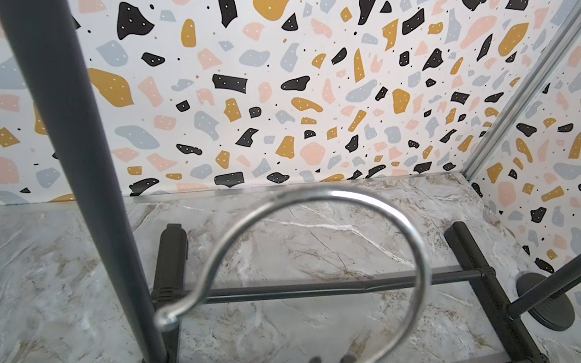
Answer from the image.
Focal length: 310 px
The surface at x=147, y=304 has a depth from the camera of 26.5 cm.
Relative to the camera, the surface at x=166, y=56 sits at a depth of 45.3 cm.
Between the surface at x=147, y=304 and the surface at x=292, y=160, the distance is 42.3 cm.
